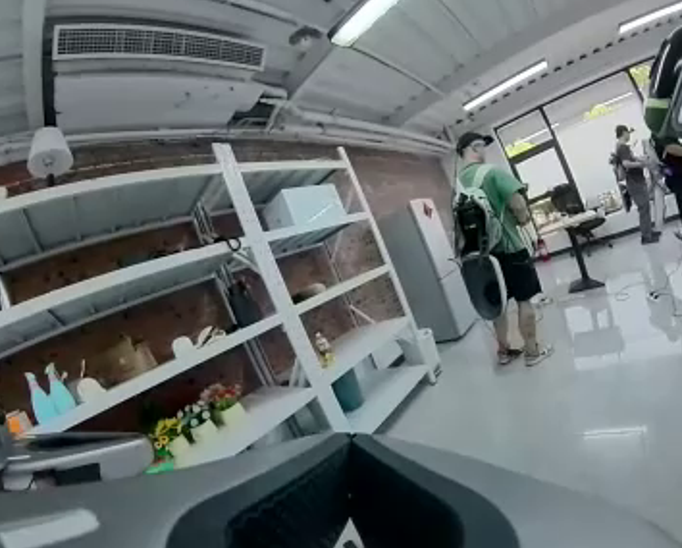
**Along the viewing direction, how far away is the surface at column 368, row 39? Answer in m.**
approximately 2.23m

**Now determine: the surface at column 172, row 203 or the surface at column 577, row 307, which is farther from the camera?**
the surface at column 577, row 307

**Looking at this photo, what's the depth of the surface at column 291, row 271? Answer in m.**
approximately 2.32m

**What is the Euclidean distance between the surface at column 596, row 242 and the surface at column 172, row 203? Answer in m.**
approximately 5.50m

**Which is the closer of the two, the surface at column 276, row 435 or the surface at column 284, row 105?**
the surface at column 276, row 435

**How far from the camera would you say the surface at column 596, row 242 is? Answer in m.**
approximately 3.76m

